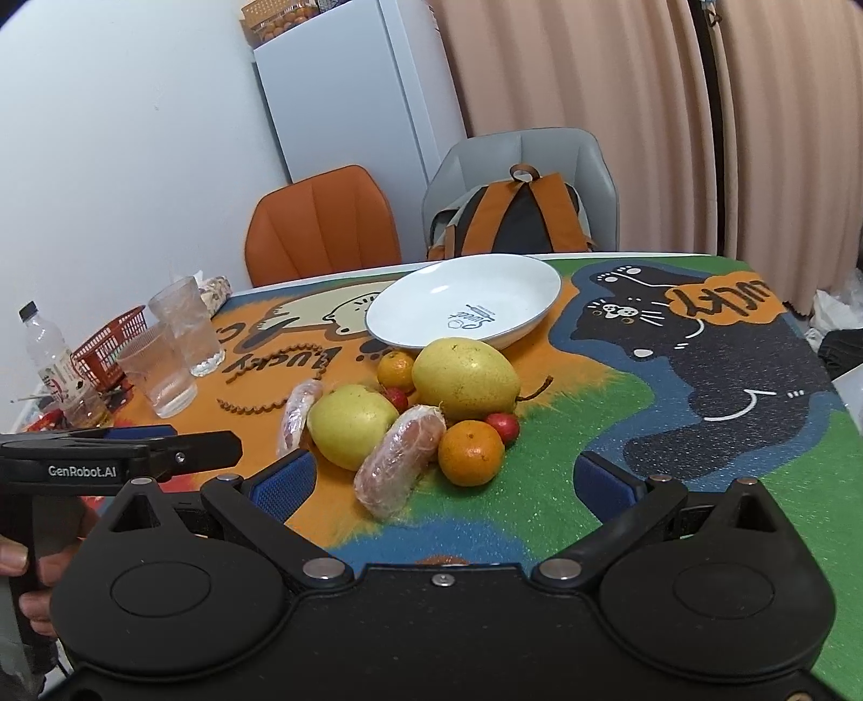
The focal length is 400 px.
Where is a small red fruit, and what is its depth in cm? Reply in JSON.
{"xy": [505, 424], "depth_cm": 27.3}
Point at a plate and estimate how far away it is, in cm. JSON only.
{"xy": [492, 297], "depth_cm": 46.3}
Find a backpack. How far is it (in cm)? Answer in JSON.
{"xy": [516, 215], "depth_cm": 79.6}
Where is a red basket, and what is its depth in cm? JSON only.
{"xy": [97, 354], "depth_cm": 52.0}
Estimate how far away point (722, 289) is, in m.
0.385
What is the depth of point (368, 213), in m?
1.125
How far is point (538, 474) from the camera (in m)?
0.256
